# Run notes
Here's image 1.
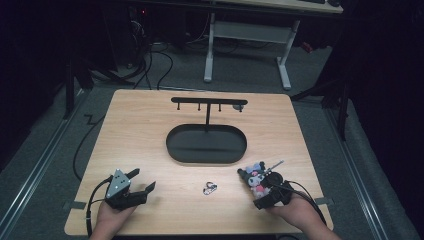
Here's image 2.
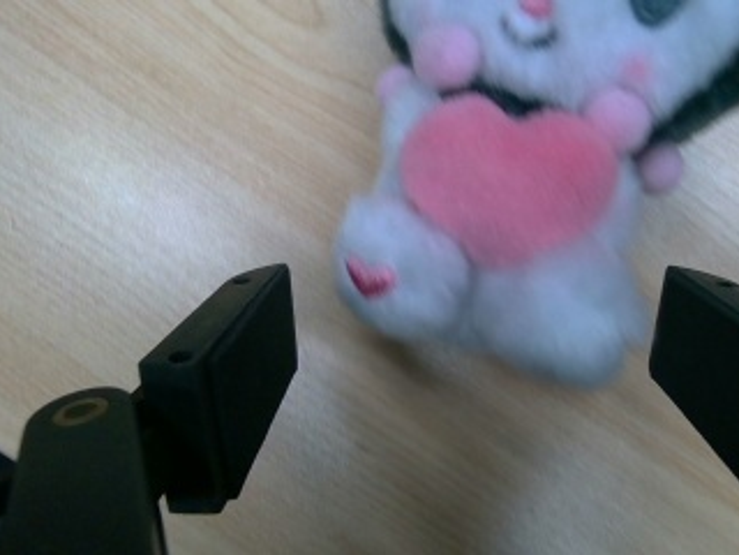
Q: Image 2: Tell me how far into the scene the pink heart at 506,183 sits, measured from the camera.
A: The camera sees the pink heart at 506,183 at a depth of 2.7 inches.
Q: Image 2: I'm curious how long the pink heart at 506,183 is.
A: Measured along its longest side, the pink heart at 506,183 is about 1.2 inches.
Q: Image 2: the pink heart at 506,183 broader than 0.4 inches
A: yep
